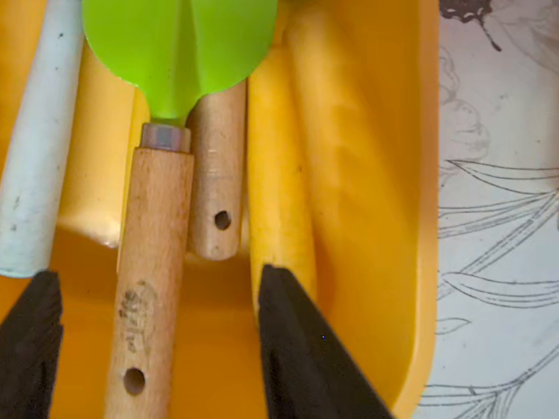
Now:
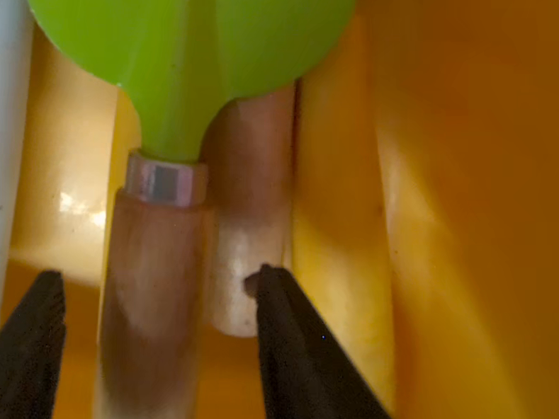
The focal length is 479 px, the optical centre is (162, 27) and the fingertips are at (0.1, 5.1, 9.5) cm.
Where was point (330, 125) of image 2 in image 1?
[265, 112]
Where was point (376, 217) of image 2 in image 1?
[297, 173]
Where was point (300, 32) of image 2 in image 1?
[238, 49]
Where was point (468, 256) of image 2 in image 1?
[360, 205]
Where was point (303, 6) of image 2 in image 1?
[240, 34]
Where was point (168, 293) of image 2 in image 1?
[165, 199]
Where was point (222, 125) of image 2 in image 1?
[199, 111]
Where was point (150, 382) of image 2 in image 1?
[155, 251]
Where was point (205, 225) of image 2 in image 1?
[189, 163]
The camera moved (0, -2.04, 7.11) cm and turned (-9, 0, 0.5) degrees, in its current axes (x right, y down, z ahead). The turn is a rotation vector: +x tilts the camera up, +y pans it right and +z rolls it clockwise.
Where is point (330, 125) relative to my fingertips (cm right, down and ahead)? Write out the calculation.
In image 1: (265, 112)
Lens distortion: small
With the camera's turn undone = (265, 112) rotated by (9, 0, -0.5) degrees = (264, 35)
Parallax in y = 35 - 125 = -90 px
Pixels from centre = 35 - 27 = 8 px
Depth = (focal length · move down - pixels from centre · move ahead) / parallax = (479 · (-2.04) - 8 · 7.11) / (-90) = (-977.16 - 56.88) / (-90) = -1034.04 / (-90) = 11.5 cm
Right of the camera = (x - centre x) · depth / focal length = (330 - 162) · 11.5 / 479 = 4.0 cm
Down from the camera = (y - centre y) · depth / focal length = (125 - 27) · 11.5 / 479 = 2.4 cm
Offset = (right, down, depth) - fingertips = (4.0, 2.4, 11.5) - (0.1, 5.1, 9.5) = (3.9, -2.7, 2.0) cm
Is that point where the fingertips would close? no
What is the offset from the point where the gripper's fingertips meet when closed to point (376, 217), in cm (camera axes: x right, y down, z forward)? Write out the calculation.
In image 1: (297, 173)
Lens distortion: small
With the camera's turn undone = (297, 173) rotated by (9, 0, -0.5) degrees = (293, 93)
Parallax in y = 93 - 217 = -124 px
Pixels from centre = 93 - 27 = 66 px
Depth = (focal length · move down - pixels from centre · move ahead) / parallax = (479 · (-2.04) - 66 · 7.11) / (-124) = (-977.16 - 469.26) / (-124) = -1446.42 / (-124) = 11.7 cm
Right of the camera ≈ 5.3 cm
Down from the camera ≈ 4.3 cm
Offset = (right, down, depth) - fingertips = (5.3, 4.3, 11.7) - (0.1, 5.1, 9.5) = (5.2, -0.8, 2.2) cm
Is that point where the fingertips would close? no
